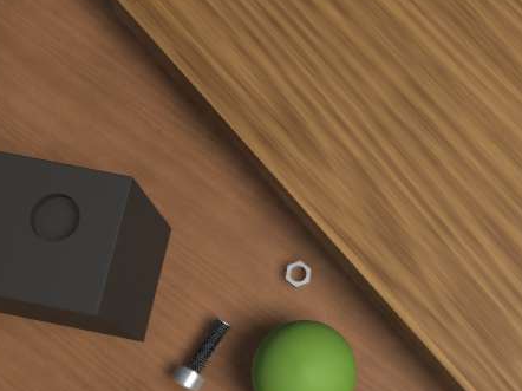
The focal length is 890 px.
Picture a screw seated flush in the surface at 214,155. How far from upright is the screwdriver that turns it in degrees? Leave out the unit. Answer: 0
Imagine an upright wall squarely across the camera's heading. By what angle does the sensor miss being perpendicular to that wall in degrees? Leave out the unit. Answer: 17
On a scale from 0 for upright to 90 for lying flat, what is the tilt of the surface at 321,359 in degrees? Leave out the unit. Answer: 67
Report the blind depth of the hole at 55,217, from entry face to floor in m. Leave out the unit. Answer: 0.004
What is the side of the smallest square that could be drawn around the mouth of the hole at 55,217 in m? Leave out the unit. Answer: 0.017
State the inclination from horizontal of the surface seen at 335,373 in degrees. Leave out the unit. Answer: 39
